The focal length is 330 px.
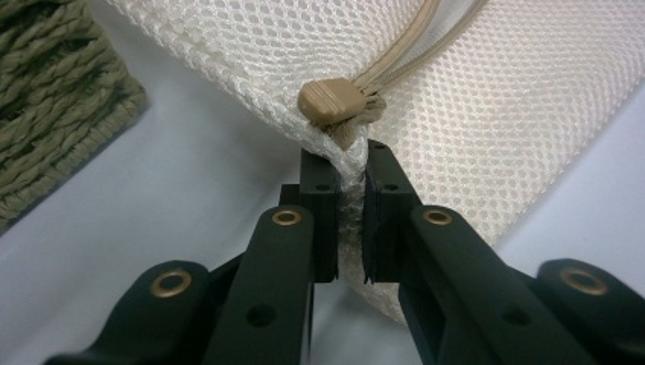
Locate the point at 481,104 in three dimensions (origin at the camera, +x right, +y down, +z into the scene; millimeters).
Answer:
(61, -29, 124)

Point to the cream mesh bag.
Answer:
(534, 114)

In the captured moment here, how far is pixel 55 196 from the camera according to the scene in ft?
0.340

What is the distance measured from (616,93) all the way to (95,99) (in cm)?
19.0

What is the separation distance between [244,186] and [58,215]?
0.188 ft

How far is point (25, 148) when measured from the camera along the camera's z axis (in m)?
0.090

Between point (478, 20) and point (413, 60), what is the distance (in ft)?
0.143

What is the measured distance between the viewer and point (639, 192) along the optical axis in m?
0.125

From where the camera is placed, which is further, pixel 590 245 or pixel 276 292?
pixel 590 245

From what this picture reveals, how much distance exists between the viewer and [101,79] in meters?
0.095

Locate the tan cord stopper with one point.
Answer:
(330, 102)

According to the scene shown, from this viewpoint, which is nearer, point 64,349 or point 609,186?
point 64,349

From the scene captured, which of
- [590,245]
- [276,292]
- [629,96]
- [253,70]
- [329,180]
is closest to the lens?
[276,292]

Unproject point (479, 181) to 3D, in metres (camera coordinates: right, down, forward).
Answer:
(0.052, 0.000, 0.108)

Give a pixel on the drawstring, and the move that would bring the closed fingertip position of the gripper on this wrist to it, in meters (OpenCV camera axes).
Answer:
[406, 41], offset (0.021, -0.059, 0.010)

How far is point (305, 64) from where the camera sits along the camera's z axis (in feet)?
0.331

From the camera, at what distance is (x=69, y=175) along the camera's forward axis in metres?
0.107

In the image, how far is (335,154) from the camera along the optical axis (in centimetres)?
7.9

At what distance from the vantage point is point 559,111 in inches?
4.81

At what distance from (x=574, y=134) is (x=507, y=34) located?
0.176ft
